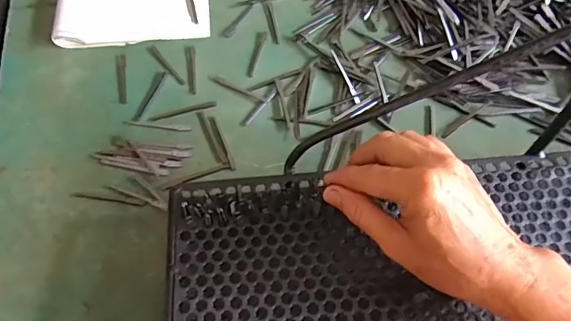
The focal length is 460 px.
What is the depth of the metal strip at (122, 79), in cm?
50.7
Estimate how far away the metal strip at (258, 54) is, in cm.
51.9
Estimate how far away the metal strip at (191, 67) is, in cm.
50.7
